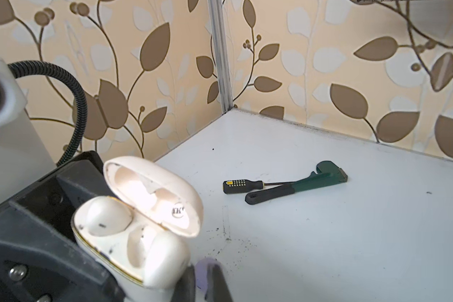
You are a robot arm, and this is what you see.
Would the screwdriver near (x=238, y=185) have to move leftward in the image to sit directly above or below the earbud near (x=108, y=215)?
A) no
B) yes
B)
Suppose a robot labels objects in order along a horizontal pass, and the earbud near (x=108, y=215) gets an earlier label than the screwdriver near (x=238, y=185). Did it start at the right or left?
A) right
B) left
B)
